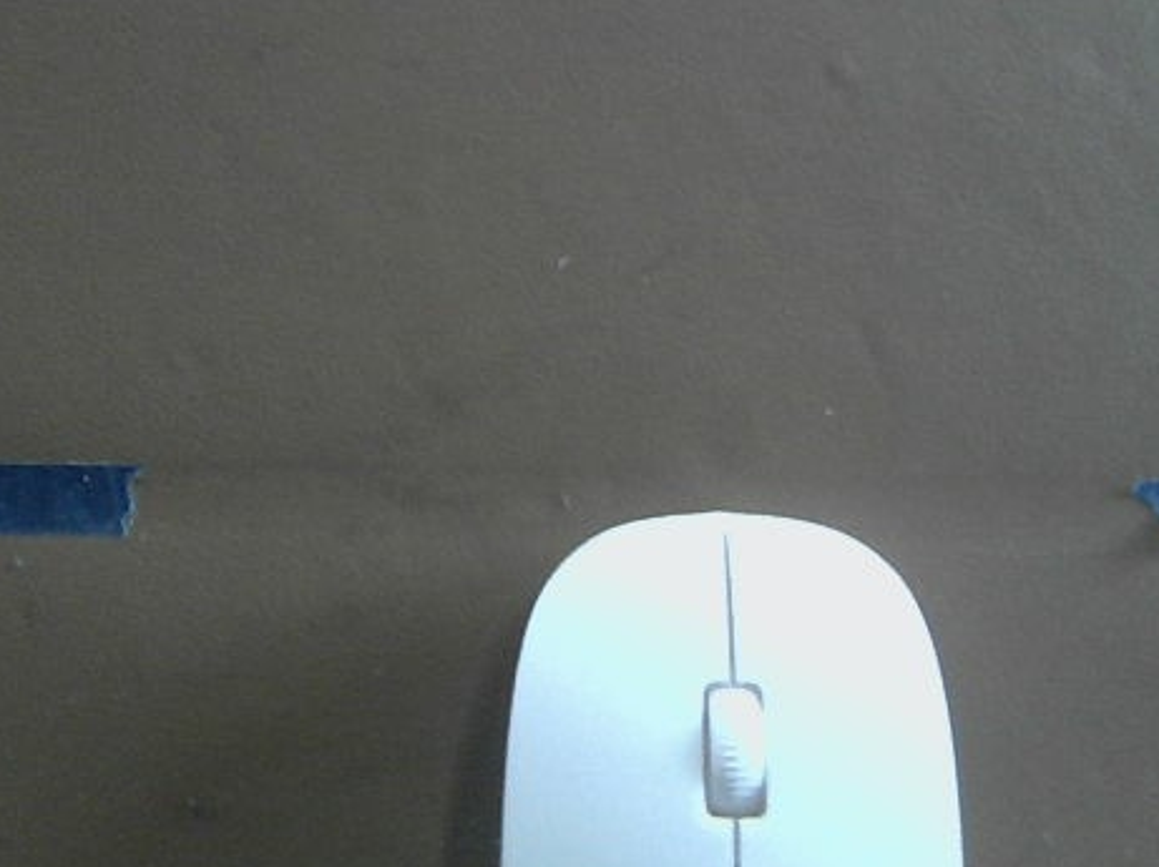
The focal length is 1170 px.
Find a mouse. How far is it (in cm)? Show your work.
Position in the image: (730, 712)
Opposite edges: (511, 694), (944, 694)
Apparent size = 944 - 511 = 433 px
True size ~ 5.4 cm
Distance from the camera = focal length * true size / apparent size = 1170 * 5.4 / 433 = 14.6 cm
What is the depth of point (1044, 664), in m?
0.165
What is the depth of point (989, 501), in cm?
16.6
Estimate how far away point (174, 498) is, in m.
0.164
